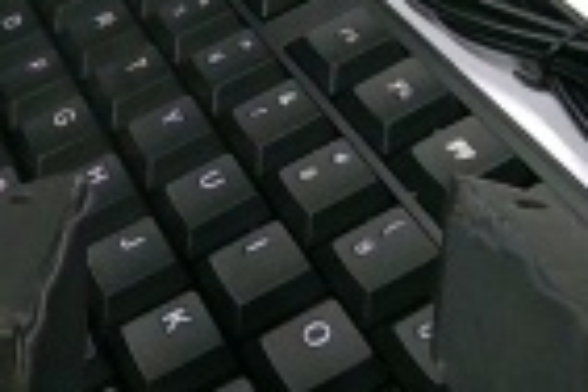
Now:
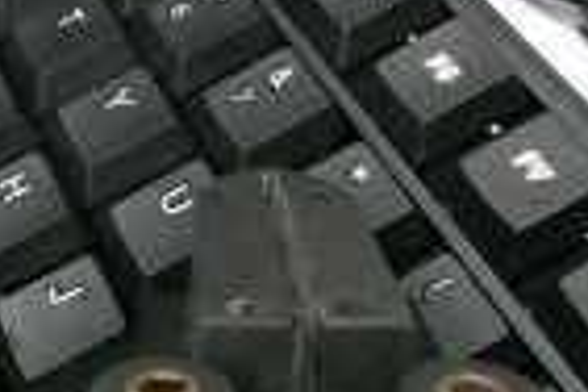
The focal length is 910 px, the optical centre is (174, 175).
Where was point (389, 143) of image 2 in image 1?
[363, 141]
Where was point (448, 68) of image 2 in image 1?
[405, 89]
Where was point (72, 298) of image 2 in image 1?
[138, 244]
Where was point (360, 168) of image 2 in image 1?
[341, 155]
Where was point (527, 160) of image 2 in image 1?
[457, 146]
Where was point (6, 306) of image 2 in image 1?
[91, 250]
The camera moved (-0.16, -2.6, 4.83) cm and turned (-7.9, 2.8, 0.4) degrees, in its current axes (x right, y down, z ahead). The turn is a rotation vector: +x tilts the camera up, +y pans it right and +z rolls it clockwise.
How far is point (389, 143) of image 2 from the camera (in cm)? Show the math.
In image 1: (363, 141)
Lens distortion: small
Without the rotation = (363, 141) rotated by (7.9, -2.8, -0.4) degrees = (319, 14)
Disparity in y = 14 - 143 = -129 px
Pixels from centre = 14 - 175 = -161 px
Depth = (focal length * move down - pixels from centre * move ahead) / disparity = (910 * (-2.6) - (-161) * 4.83) / (-129) = (-2366 - (-777.63)) / (-129) = -1588.37 / (-129) = 12.3 cm
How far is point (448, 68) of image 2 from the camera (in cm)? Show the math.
In image 1: (405, 89)
Lens distortion: small
Without the rotation = (405, 89) rotated by (7.9, -2.8, -0.4) degrees = (362, -40)
Disparity in y = -40 - 68 = -108 px
Pixels from centre = -40 - 175 = -215 px
Depth = (focal length * move down - pixels from centre * move ahead) / disparity = (910 * (-2.6) - (-215) * 4.83) / (-108) = (-2366 - (-1038.45)) / (-108) = -1327.55 / (-108) = 12.3 cm
